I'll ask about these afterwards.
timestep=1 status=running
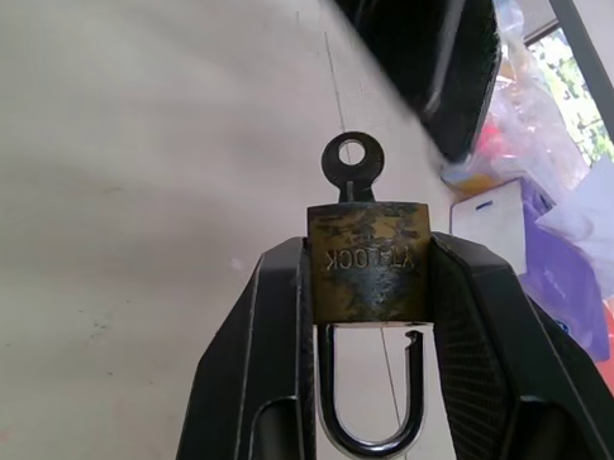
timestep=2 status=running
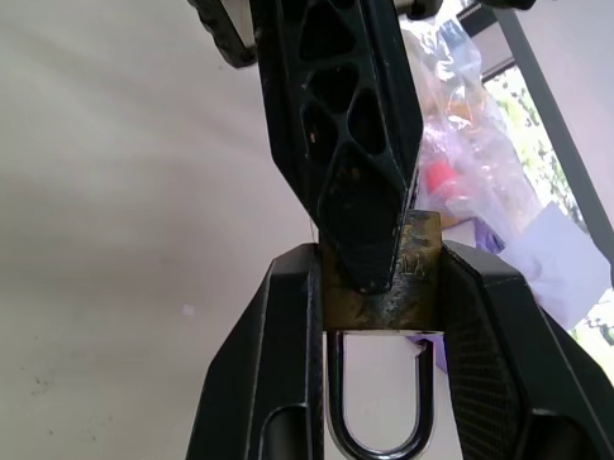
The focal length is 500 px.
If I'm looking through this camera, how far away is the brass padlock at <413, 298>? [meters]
0.091 meters
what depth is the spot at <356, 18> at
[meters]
0.085 meters
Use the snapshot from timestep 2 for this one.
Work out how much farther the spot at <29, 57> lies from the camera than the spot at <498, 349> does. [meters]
0.151 meters
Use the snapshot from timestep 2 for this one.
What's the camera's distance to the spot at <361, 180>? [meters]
0.090 meters
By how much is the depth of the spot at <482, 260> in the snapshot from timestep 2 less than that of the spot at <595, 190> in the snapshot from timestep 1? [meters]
0.296 meters
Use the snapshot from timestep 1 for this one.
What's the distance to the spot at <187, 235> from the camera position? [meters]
0.204 meters
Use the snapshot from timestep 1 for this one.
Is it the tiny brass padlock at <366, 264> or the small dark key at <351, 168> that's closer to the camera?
The tiny brass padlock
